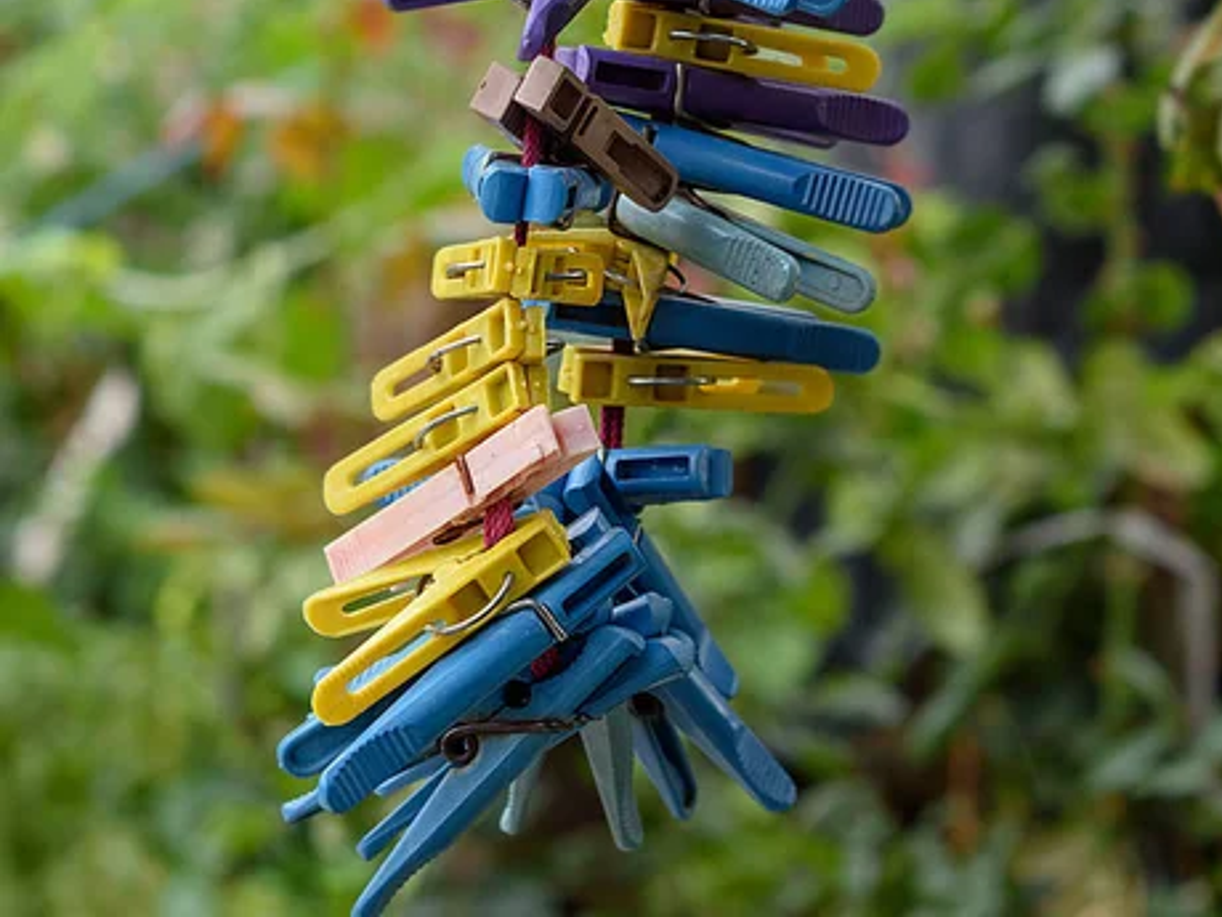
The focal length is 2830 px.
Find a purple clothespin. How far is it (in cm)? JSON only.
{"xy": [734, 99], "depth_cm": 58.3}
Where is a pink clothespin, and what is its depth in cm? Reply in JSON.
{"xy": [468, 490], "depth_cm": 53.3}
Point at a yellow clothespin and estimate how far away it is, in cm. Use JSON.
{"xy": [692, 381], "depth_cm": 57.2}
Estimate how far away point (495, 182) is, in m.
0.535
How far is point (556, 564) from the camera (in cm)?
53.1
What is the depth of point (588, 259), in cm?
55.1
